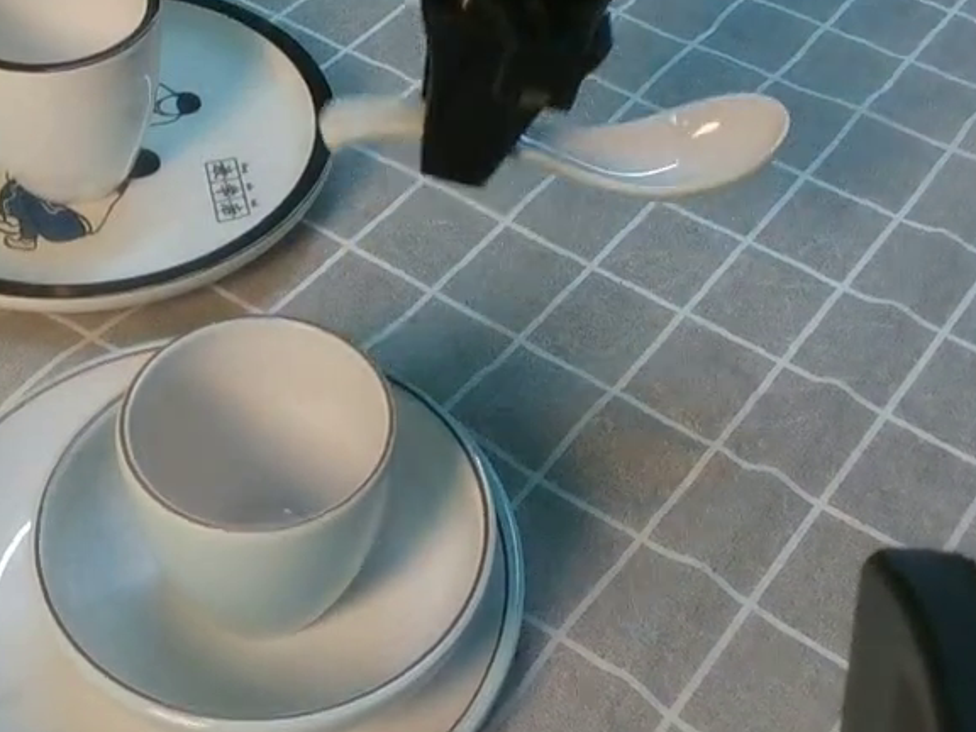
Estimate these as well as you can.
Q1. How wide must the gripper open to fit around the cup at x=253, y=427? Use cm.
A1. 6.6 centimeters

Q2. What's the z-distance of the cup at x=253, y=427 from the camera? Use cm.
A2. 42.4 centimeters

